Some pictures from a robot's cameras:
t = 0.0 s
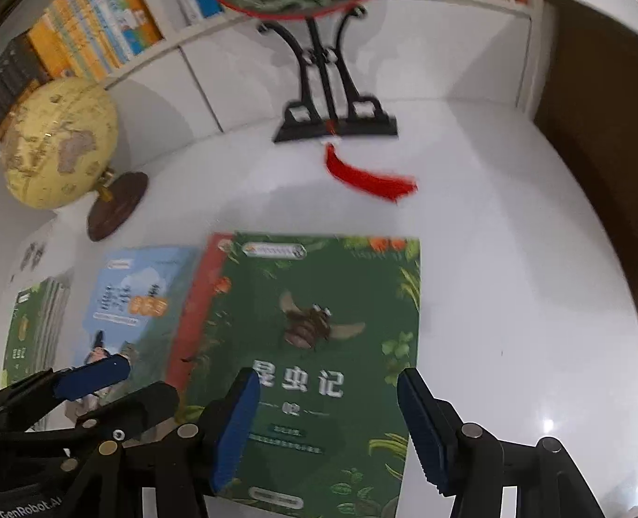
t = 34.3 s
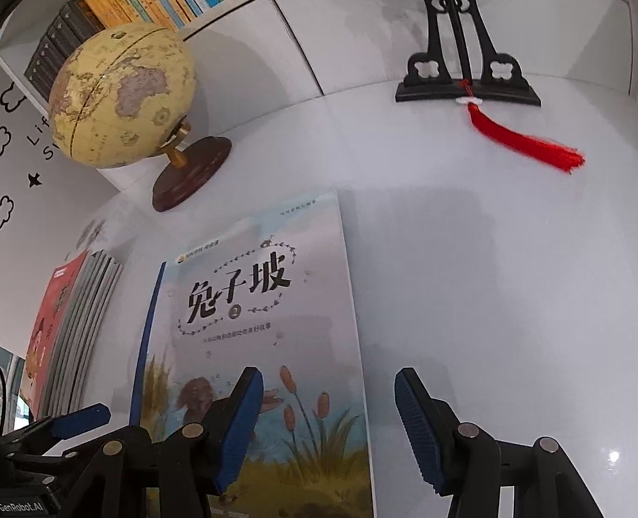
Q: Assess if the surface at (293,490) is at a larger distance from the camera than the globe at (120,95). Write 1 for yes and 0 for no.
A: 0
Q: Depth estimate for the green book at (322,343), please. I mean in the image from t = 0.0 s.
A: About 19.7 centimeters.
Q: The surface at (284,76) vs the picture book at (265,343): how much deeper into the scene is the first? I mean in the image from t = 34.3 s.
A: The surface at (284,76) is farther by 17.9 centimeters.
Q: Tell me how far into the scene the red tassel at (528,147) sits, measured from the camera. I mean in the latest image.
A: The red tassel at (528,147) sits about 17.1 centimeters away.
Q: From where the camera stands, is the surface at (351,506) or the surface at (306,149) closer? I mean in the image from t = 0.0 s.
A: The surface at (351,506), I think.
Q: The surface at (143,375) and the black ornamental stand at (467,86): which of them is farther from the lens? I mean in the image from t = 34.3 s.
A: My answer is the black ornamental stand at (467,86).
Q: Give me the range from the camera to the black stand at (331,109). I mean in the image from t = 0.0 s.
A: Approximately 31.4 centimeters.
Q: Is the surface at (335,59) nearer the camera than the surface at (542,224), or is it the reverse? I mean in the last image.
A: The closer one is the surface at (542,224).
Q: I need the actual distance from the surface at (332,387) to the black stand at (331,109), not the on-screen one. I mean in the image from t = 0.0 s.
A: Looks like 29.9 centimeters.
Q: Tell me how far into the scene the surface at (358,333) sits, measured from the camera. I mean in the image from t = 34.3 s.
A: I'd say 14.5 centimeters.
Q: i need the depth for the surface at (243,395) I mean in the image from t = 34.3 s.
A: The depth is 9.4 centimeters.
